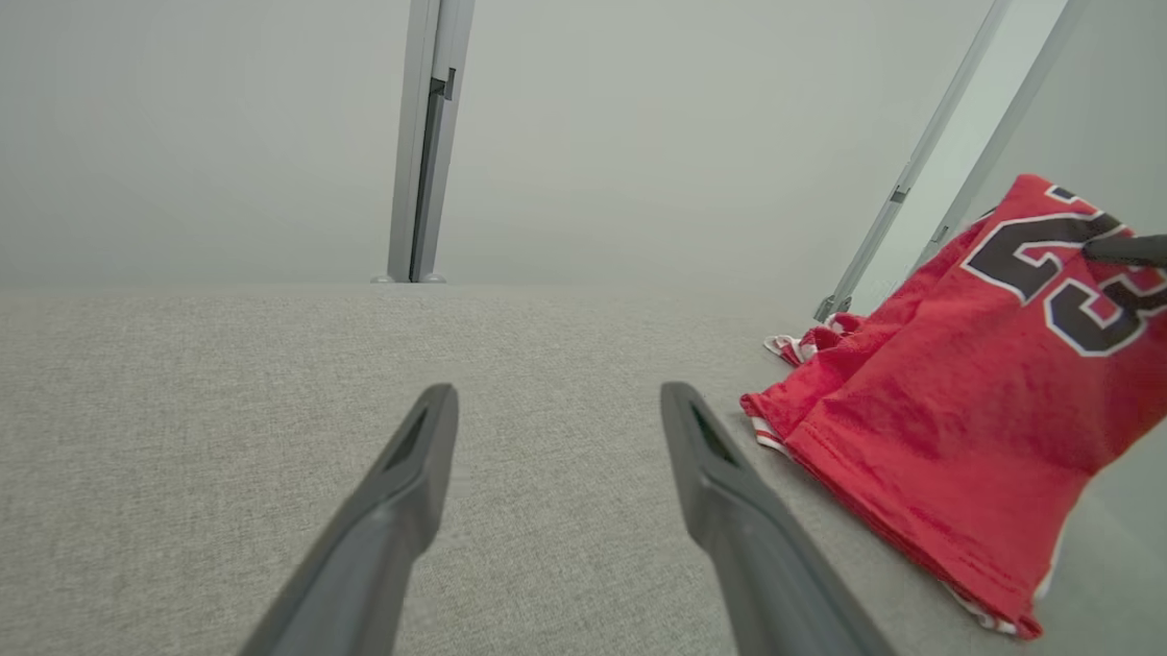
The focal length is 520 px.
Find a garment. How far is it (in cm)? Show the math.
Location: (957, 418)
Edge pixels: (878, 532), (1120, 225)
Size in pixels = sqrt((1120 - 878)^2 + (532 - 225)^2) = 391 px
Actual size: about 19.6 cm
Depth = focal length * actual size / size in pixels = 520 * 19.6 / 391 = 26.1 cm
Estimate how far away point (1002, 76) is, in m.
0.885
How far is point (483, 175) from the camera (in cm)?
64.9
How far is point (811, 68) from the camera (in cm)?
78.6
